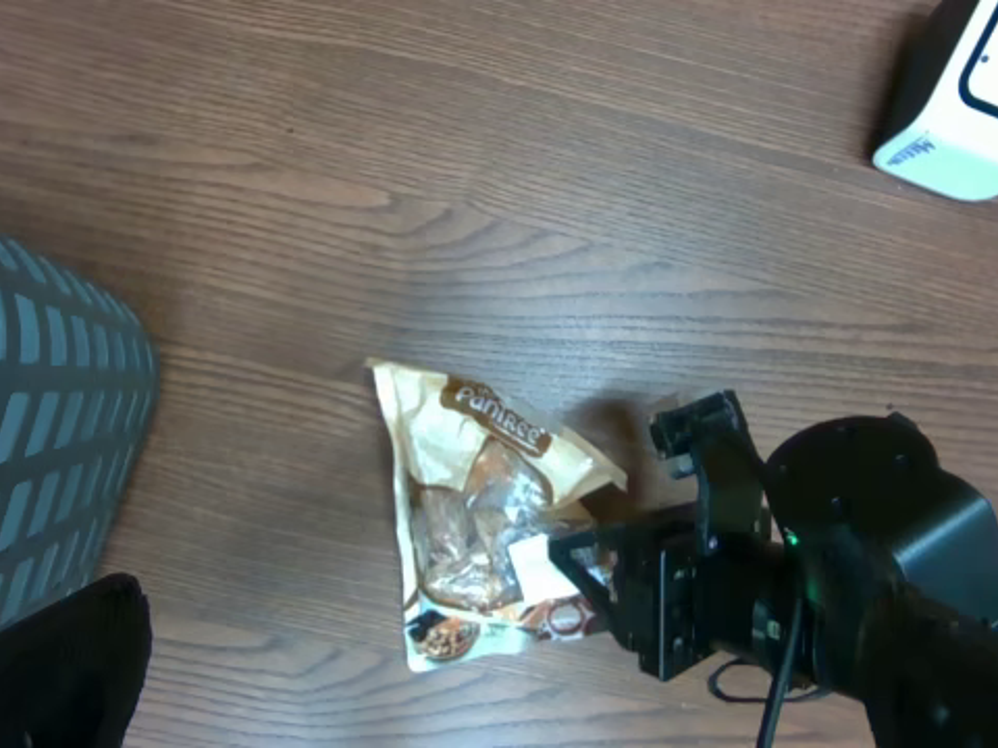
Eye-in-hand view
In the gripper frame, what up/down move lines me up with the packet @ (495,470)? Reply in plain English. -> The up/down offset of the packet @ (495,470) from the tool axis, in the end effector's frame, is 15.4 cm down.
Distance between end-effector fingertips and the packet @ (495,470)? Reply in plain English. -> Distance from the claw tips to the packet @ (495,470) is estimated at 30.6 cm.
